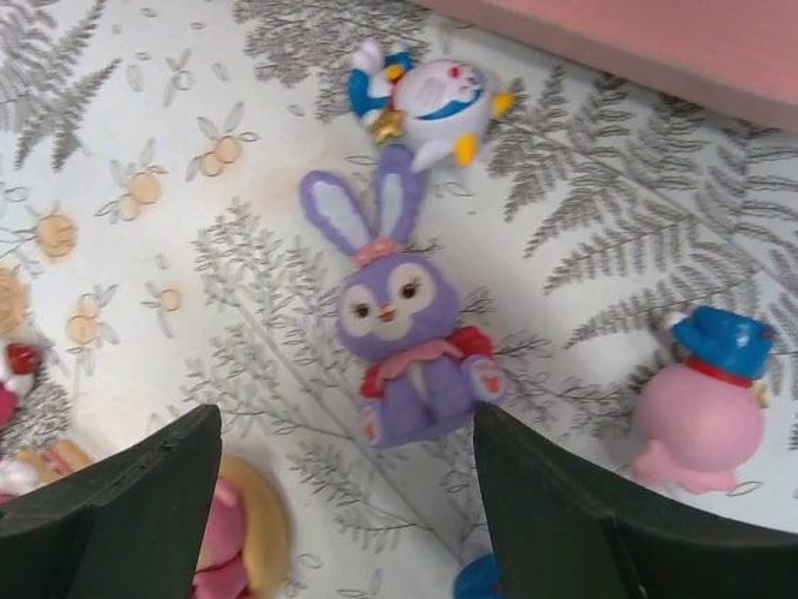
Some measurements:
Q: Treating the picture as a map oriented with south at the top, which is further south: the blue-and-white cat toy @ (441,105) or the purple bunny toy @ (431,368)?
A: the blue-and-white cat toy
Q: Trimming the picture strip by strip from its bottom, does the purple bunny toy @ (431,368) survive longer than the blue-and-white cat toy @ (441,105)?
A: no
